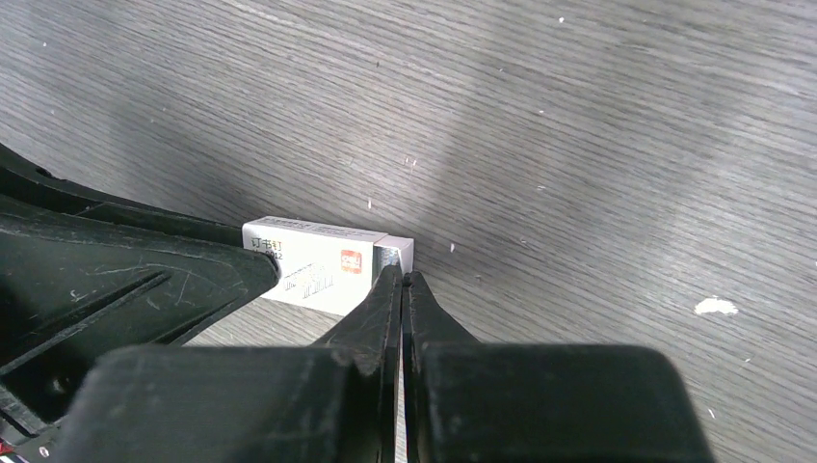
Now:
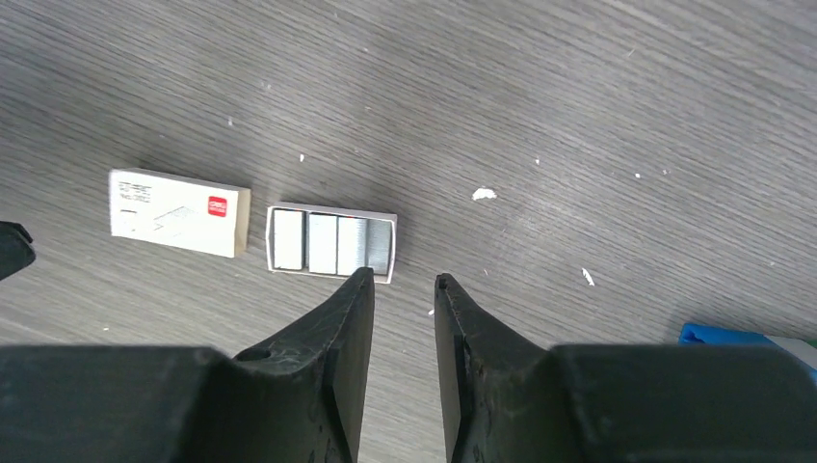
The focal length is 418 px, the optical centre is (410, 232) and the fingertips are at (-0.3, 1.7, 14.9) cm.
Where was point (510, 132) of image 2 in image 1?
[769, 220]
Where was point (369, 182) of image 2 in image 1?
[538, 280]
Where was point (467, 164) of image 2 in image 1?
[690, 264]
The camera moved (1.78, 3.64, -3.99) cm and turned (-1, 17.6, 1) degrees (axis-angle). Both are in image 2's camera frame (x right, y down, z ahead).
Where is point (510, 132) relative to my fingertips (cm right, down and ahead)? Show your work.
Same point in image 1: (769, 220)
Lens distortion: small
Corrected for the turn = (769, 220) rotated by (1, -17.6, -1) degrees = (588, 211)
Disparity in y = 211 - 132 = 79 px
Pixels from centre = 211 - 232 = -21 px
Depth = (focal length * move down - pixels from centre * move ahead) / disparity = (418 * 3.64 - (-21) * (-3.99)) / 79 = (1521.52 - 83.79) / 79 = 1437.73 / 79 = 18.2 cm
Right of the camera = (x - centre x) * depth / focal length = (510 - 410) * 18.2 / 418 = 4.4 cm
Down from the camera = (y - centre y) * depth / focal length = (132 - 232) * 18.2 / 418 = -4.4 cm
Offset = (right, down, depth) - fingertips = (4.4, -4.4, 18.2) - (-0.3, 1.7, 14.9) = (4.7, -6.1, 3.3) cm
Would the fingertips close on that exact spot? no
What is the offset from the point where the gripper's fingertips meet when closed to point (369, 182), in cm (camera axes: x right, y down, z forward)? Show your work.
Same point in image 1: (538, 280)
Lens distortion: small
Corrected for the turn = (538, 280) rotated by (1, -17.6, -1) degrees = (406, 270)
Disparity in y = 270 - 182 = 88 px
Pixels from centre = 270 - 232 = 38 px
Depth = (focal length * move down - pixels from centre * move ahead) / disparity = (418 * 3.64 - 38 * (-3.99)) / 88 = (1521.52 - (-151.62)) / 88 = 1673.14 / 88 = 19.0 cm
Right of the camera = (x - centre x) * depth / focal length = (369 - 410) * 19.0 / 418 = -1.9 cm
Down from the camera = (y - centre y) * depth / focal length = (182 - 232) * 19.0 / 418 = -2.3 cm
Offset = (right, down, depth) - fingertips = (-1.9, -2.3, 19.0) - (-0.3, 1.7, 14.9) = (-1.6, -4.0, 4.1) cm
Would the fingertips close on that exact spot? no
